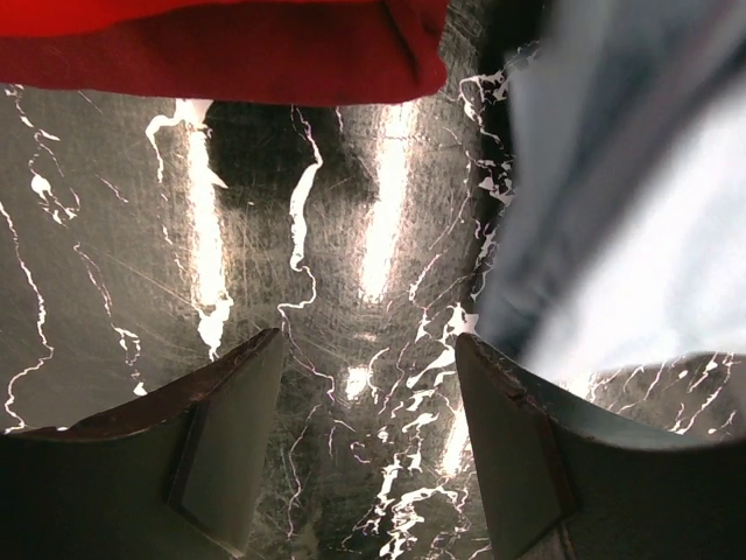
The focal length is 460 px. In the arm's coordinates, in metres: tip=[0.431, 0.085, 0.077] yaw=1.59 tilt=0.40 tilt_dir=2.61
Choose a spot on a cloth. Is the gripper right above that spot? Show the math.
Cloth: pixel (324, 53)
Spot straight below the gripper: (339, 257)
Error right in the picture ≈ -0.008 m
Error up in the picture ≈ 0.084 m
Picture right, in the arm's axes = (cos(yaw), sin(yaw)) = (cos(1.59), sin(1.59)) = (-0.019, 1.000)
Picture up, in the arm's axes = (-sin(yaw), cos(yaw)) = (-1.000, -0.019)
Move = error right × picture right + error up × picture up = -0.008 × (-0.019, 1.000) + 0.084 × (-1.000, -0.019) = (-0.084, -0.010) m
Target = tip + move = (0.431, 0.085) + (-0.084, -0.010) = (0.347, 0.075) m
Distance to move = √((-0.084)² + (-0.010)²) = 0.085 m
Lined up (within 0.02 m)? 0.085 ≥ 0.02, so no
